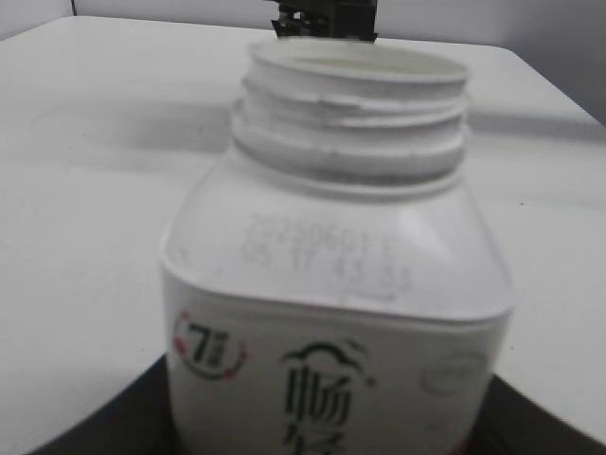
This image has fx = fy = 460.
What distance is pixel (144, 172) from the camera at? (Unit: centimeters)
~28.7cm.

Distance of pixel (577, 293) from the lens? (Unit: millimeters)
~215mm.

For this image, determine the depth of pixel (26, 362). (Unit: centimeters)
~16.7cm.

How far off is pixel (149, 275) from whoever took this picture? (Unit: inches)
~8.2in.

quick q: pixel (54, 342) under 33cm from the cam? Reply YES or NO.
YES.

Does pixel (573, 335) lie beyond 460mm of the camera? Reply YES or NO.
NO.

